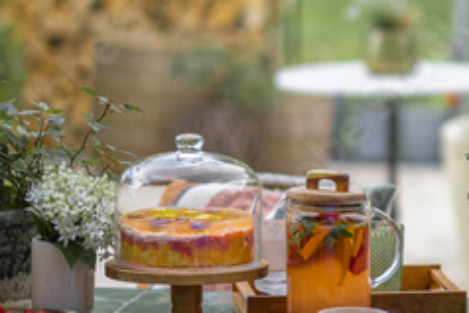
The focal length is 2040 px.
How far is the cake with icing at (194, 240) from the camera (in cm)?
277.1
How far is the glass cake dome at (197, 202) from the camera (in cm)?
292.6
